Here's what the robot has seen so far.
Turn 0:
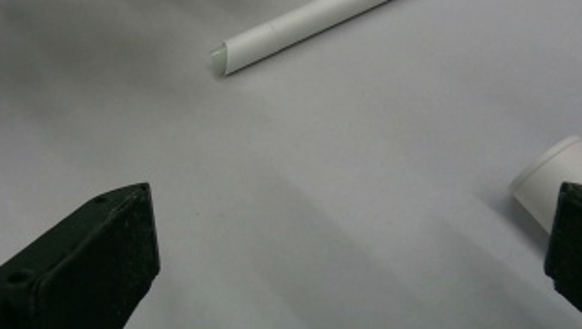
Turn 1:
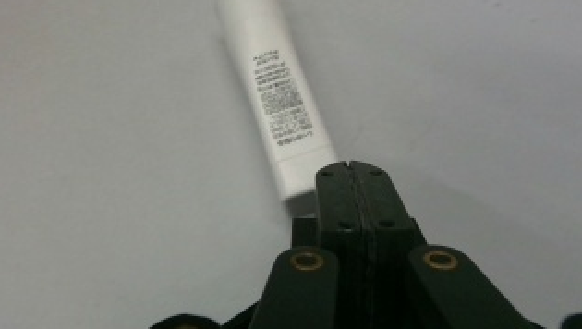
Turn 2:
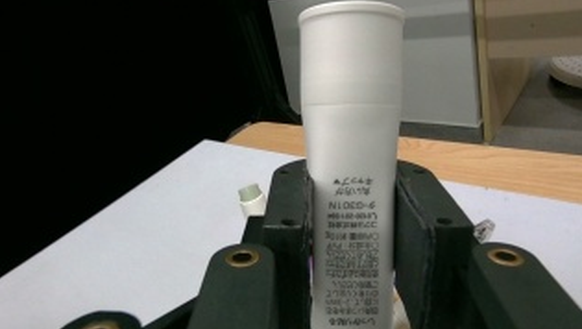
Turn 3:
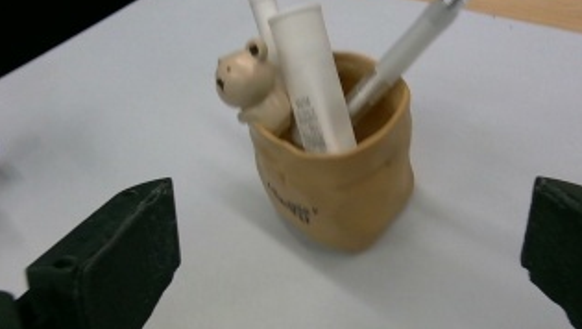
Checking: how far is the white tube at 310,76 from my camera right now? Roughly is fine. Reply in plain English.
The camera is 0.17 m from the white tube at 310,76.
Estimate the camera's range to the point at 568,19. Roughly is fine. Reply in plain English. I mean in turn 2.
Looks like 1.10 m.
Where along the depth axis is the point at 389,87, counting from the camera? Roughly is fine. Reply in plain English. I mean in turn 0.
0.16 m or so.
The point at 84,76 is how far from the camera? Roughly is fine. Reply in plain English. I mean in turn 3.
0.42 m or so.
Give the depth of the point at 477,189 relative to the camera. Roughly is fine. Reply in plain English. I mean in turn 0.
Close to 0.13 m.
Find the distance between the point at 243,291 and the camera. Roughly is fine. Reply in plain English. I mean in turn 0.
I'd say 0.13 m.
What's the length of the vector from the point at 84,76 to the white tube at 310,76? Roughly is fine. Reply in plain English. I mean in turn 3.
I'd say 0.33 m.
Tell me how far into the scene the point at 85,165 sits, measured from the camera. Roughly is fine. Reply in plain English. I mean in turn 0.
0.16 m.
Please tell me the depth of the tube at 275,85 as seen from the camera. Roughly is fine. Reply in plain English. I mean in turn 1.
It's roughly 0.15 m from the lens.
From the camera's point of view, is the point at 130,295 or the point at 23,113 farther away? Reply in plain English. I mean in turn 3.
I'd go with the point at 23,113.
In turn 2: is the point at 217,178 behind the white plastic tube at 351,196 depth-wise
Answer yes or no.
yes
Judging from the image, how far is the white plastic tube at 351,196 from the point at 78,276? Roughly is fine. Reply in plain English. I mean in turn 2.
I get 0.40 m.
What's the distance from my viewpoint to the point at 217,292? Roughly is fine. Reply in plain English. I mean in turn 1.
Close to 0.12 m.
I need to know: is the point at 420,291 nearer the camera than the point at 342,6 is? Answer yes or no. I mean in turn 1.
yes
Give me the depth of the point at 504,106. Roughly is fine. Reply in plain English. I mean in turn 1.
The depth is 0.14 m.
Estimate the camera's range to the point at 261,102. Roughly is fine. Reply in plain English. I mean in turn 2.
About 1.32 m from the camera.
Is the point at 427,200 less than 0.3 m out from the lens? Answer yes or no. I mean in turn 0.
yes
